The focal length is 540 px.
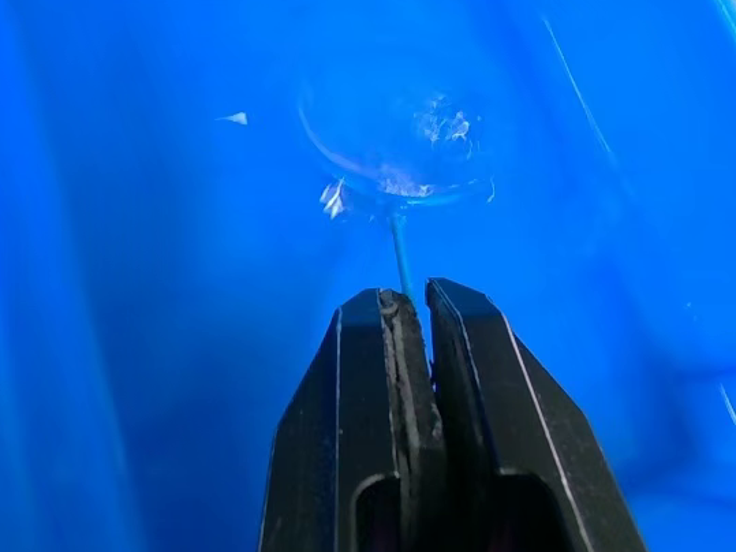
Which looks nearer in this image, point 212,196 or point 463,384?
point 463,384

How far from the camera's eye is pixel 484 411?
0.062 meters

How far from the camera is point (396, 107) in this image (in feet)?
0.528

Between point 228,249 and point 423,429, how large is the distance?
0.270 ft

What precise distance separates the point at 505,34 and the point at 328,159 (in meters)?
0.077

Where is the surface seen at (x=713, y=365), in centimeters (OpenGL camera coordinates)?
(9.9, -2.6, -15.0)

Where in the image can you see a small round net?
(395, 150)

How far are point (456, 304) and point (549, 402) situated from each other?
0.066 ft

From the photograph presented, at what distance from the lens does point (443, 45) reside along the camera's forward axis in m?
0.167

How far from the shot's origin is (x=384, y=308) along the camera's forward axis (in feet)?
0.271

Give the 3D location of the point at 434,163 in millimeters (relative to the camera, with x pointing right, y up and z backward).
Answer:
(20, 34, -158)

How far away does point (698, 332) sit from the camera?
5.98 inches

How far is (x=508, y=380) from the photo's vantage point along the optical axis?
2.57 inches

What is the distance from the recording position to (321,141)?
151 mm

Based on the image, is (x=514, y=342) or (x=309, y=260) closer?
(x=514, y=342)

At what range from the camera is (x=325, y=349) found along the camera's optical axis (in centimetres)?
7.2

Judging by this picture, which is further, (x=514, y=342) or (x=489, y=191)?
(x=489, y=191)

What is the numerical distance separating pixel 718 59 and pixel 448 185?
7.7 centimetres
